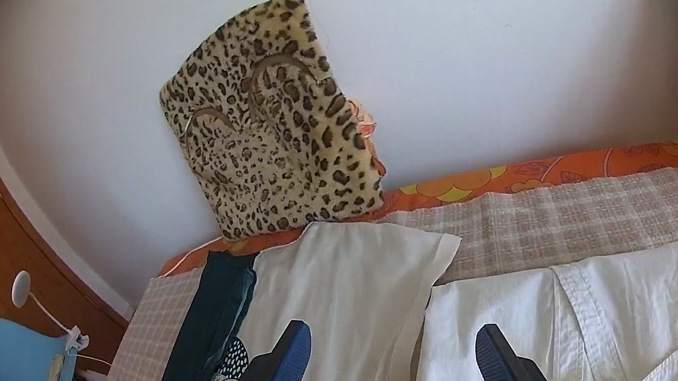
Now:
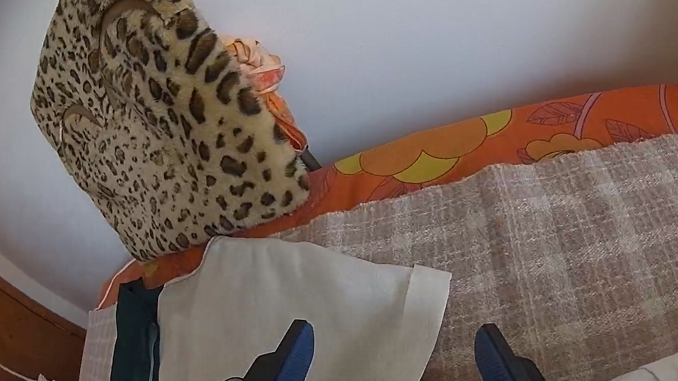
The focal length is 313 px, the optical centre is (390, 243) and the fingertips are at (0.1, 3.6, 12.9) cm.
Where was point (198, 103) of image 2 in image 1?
[329, 135]
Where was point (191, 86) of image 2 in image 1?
[326, 124]
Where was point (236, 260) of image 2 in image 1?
[333, 233]
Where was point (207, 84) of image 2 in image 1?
[337, 125]
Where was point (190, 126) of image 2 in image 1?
[318, 147]
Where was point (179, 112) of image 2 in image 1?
[312, 137]
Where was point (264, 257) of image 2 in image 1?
[355, 232]
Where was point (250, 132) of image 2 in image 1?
[357, 159]
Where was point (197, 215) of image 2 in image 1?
[302, 206]
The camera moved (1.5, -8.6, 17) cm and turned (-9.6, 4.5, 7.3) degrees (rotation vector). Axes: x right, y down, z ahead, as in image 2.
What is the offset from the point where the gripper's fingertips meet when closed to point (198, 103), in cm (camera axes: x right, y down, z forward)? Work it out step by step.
Match in image 1: (329, 135)
Lens distortion: too large to triangulate
Depth ≈ 19.0 cm
Right of the camera ≈ -14.8 cm
Down from the camera ≈ -10.8 cm
Offset = (right, down, depth) - fingertips = (-14.8, -10.8, 19.0) - (0.1, 3.6, 12.9) = (-14.9, -14.4, 6.1) cm
Is that point where the fingertips would close? no
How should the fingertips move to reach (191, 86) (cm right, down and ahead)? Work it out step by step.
Match in image 1: (326, 124)
Lens distortion: too large to triangulate
Depth ≈ 18.0 cm
Right of the camera ≈ -15.2 cm
Down from the camera ≈ -12.0 cm
Offset = (right, down, depth) - fingertips = (-15.2, -12.0, 18.0) - (0.1, 3.6, 12.9) = (-15.3, -15.6, 5.1) cm
Is that point where the fingertips would close? no
